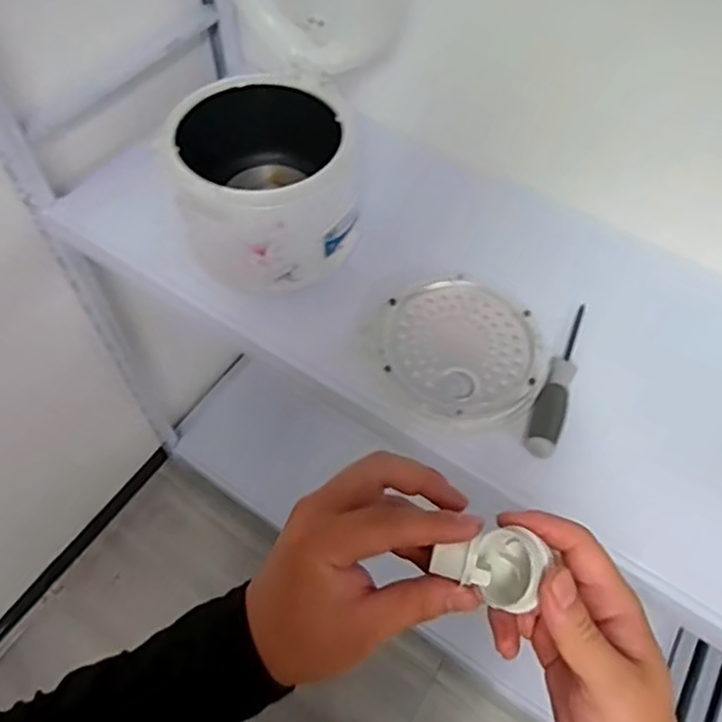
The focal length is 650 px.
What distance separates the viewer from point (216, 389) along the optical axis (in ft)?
5.467

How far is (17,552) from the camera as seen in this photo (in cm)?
140.1

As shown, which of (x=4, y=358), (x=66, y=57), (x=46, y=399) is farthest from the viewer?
(x=46, y=399)

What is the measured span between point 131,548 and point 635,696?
155.9 centimetres

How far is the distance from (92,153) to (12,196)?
0.456 ft

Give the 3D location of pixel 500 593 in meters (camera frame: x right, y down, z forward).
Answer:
(0.075, 0.123, 0.360)

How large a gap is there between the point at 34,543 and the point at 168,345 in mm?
521

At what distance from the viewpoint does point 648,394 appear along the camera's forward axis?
908mm

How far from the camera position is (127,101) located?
0.918 metres

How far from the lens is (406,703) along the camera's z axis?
4.815ft

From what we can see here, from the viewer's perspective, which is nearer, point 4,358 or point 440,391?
point 440,391

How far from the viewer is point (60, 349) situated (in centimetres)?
113.9

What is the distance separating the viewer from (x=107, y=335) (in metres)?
1.205

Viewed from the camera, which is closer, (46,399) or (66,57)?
(66,57)

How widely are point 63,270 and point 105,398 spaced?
0.386 m

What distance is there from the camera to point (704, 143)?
800 millimetres

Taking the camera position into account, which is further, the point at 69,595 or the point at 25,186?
the point at 69,595

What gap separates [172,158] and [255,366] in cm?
102.2

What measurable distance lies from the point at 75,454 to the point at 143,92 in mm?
785

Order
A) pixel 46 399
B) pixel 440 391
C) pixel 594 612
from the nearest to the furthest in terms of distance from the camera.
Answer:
pixel 594 612 → pixel 440 391 → pixel 46 399

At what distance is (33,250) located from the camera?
95.1cm

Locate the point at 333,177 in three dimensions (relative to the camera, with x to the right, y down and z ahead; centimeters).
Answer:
(-2.9, -19.2, 65.8)

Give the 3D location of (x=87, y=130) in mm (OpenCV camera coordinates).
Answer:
(-396, -336, 917)
